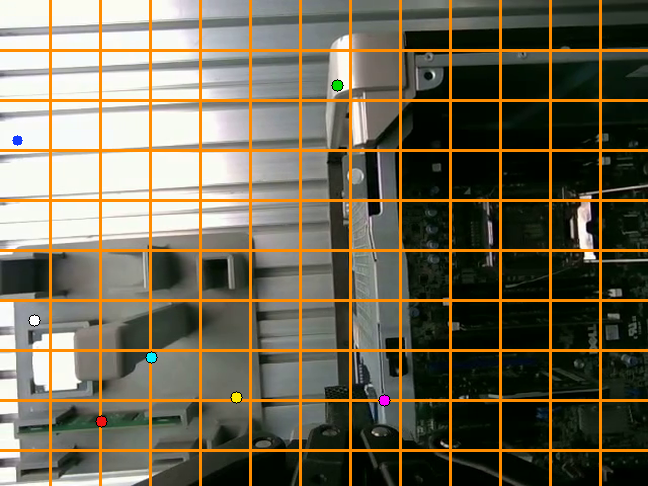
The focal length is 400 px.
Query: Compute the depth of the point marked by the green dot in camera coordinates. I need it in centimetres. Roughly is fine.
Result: 21 centimeters.
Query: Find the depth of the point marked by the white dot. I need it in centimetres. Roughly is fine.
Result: 36 centimeters.
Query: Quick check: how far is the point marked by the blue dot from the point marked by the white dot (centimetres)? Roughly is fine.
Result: 17 centimeters.
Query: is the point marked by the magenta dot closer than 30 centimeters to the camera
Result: Yes.
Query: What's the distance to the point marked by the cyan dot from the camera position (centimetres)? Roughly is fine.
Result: 36 centimeters.
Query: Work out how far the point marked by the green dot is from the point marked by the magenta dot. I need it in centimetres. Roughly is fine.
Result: 17 centimeters.
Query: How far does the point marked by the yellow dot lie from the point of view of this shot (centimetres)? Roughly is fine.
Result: 36 centimeters.
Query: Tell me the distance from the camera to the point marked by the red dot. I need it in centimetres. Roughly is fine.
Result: 34 centimeters.
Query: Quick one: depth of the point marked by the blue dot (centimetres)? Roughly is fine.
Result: 37 centimeters.
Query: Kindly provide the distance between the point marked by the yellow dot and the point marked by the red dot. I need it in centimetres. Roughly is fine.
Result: 11 centimeters.
